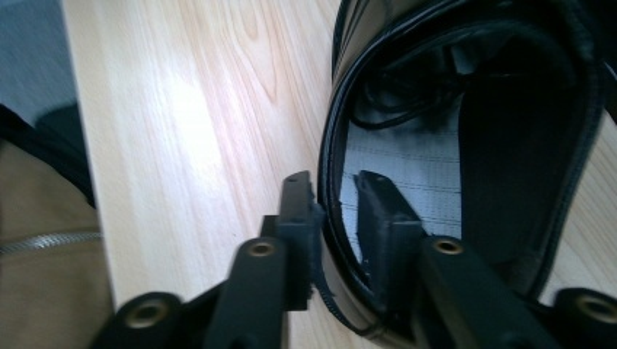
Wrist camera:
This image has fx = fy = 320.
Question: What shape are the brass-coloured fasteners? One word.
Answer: Round

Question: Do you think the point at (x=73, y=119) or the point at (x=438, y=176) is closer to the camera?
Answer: The point at (x=438, y=176) is closer.

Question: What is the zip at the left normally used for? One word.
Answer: Fastening

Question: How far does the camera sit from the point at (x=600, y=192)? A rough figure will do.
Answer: Its depth is about 17 cm.

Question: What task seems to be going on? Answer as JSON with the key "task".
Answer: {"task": "gripping the edge of an open pouch"}

